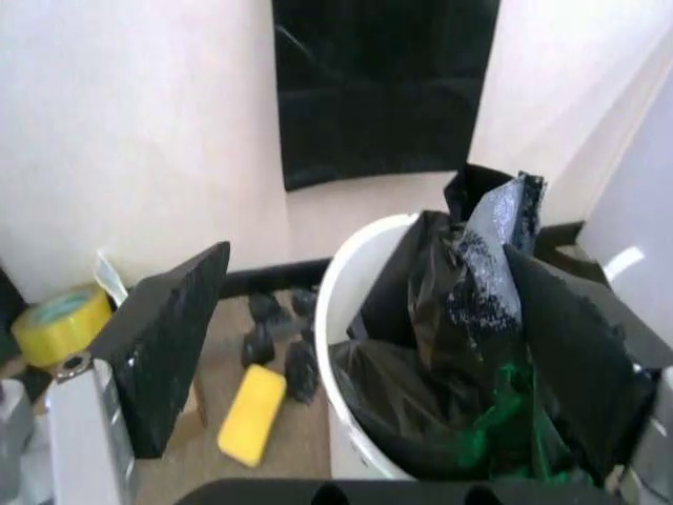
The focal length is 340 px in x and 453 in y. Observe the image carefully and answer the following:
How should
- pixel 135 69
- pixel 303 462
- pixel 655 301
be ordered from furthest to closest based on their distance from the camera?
pixel 655 301, pixel 303 462, pixel 135 69

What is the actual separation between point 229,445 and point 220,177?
303 millimetres

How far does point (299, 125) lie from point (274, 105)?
0.046 metres

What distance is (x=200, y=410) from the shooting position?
1.664 feet

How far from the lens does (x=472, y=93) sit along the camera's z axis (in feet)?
1.681

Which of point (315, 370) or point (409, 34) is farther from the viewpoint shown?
point (315, 370)

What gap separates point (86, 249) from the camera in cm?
54.6

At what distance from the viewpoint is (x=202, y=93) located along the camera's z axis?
46.2cm

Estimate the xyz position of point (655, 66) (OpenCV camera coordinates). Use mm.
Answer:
(551, -241, 588)

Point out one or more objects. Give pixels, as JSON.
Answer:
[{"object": "bag", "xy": [473, 317]}]

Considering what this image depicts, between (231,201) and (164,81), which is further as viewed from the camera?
(231,201)

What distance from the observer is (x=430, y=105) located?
50.8 centimetres

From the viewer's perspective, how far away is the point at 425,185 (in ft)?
2.065

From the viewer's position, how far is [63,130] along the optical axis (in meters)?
0.448

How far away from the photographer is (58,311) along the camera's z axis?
515 millimetres

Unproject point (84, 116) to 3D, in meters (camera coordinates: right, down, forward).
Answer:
(-0.332, -0.135, 0.444)

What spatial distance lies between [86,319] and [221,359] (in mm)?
207

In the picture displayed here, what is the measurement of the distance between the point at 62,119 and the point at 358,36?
395 millimetres
